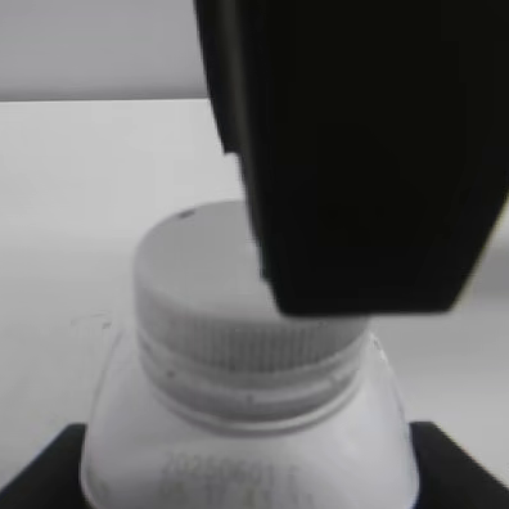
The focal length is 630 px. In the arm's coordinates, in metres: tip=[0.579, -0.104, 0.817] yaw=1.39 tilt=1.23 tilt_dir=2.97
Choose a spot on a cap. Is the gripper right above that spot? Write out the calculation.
Cap: pixel (208, 302)
Spot straight below the gripper: (249, 474)
Offset right in the image ≈ -0.005 m
Offset up in the image ≈ -0.001 m
Image right, in the arm's axes = (cos(yaw), sin(yaw)) = (cos(1.39), sin(1.39)) = (0.180, 0.984)
Image up, in the arm's axes = (-sin(yaw), cos(yaw)) = (-0.984, 0.180)
Move = offset right × image right + offset up × image up = -0.005 × (0.180, 0.984) + (-0.001) × (-0.984, 0.180) = (0.000, -0.005) m
Target = tip + move = (0.579, -0.104) + (0.000, -0.005) = (0.579, -0.109) m
Length of the move = √(0.000² + (-0.005)²) = 0.005 m
Lined up (within 0.02 m)? 0.005 < 0.02, so yes
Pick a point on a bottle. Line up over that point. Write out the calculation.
Bottle: pixel (247, 495)
Spot straight below the gripper: (249, 474)
Offset right in the image ≈ 0.000 m
Offset up in the image ≈ -0.016 m
Image right, in the arm's axes = (cos(yaw), sin(yaw)) = (cos(1.39), sin(1.39)) = (0.180, 0.984)
Image up, in the arm's axes = (-sin(yaw), cos(yaw)) = (-0.984, 0.180)
Move = offset right × image right + offset up × image up = 0.000 × (0.180, 0.984) + (-0.016) × (-0.984, 0.180) = (0.016, -0.003) m
Target = tip + move = (0.579, -0.104) + (0.016, -0.003) = (0.595, -0.107) m
Length of the move = √(0.016² + (-0.003)²) = 0.016 m
Lined up before moving (within 0.02 m)? 0.016 < 0.02, so yes
